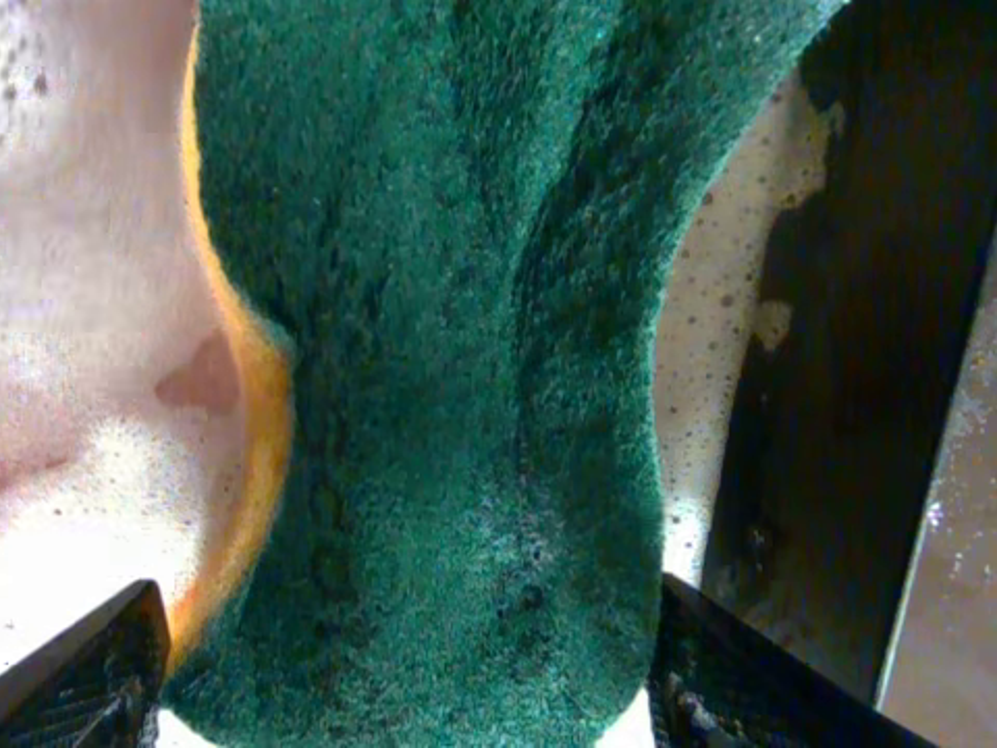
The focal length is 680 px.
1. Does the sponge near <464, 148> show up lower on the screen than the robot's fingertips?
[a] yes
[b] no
[b] no
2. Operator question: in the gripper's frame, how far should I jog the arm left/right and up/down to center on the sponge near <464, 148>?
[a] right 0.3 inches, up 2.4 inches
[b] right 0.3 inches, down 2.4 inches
[a] right 0.3 inches, up 2.4 inches
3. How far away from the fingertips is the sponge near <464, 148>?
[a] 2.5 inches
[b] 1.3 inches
[a] 2.5 inches
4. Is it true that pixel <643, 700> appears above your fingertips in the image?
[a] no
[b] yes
[a] no
